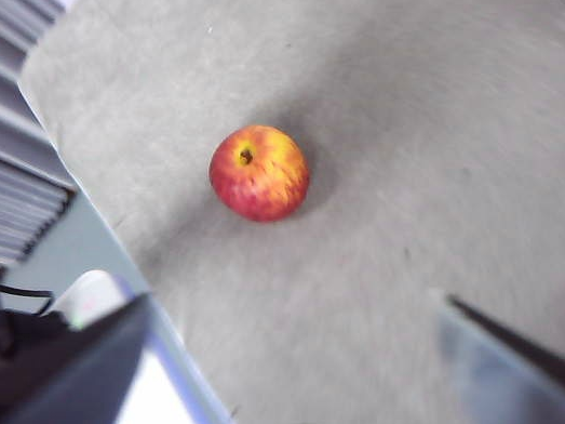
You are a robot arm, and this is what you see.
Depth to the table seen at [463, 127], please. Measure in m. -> about 0.362 m
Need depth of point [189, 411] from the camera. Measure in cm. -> about 40.8 cm
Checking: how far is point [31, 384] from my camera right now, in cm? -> about 8.3 cm
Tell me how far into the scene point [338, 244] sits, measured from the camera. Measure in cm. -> about 38.0 cm
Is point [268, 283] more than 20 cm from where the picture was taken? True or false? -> true
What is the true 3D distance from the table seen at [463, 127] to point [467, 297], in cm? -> about 12.8 cm
